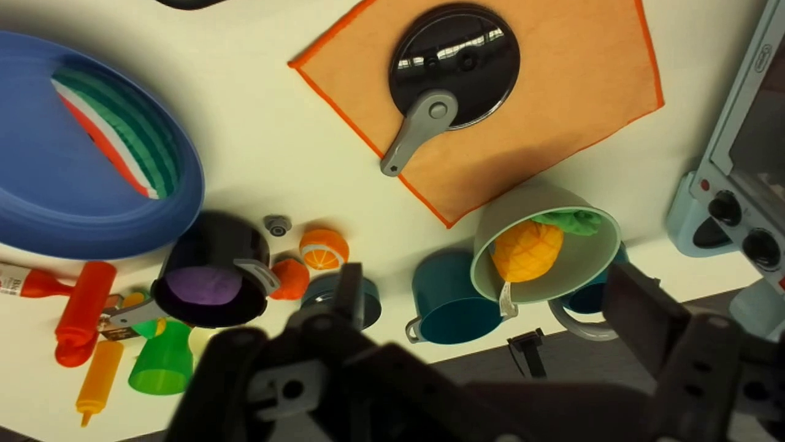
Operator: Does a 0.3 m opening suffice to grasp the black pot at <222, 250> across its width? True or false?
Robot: True.
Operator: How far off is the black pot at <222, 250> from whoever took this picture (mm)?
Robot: Roughly 468 mm.
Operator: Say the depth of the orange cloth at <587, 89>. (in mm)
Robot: Roughly 451 mm.
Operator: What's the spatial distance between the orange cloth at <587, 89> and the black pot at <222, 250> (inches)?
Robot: Roughly 16.0 in.
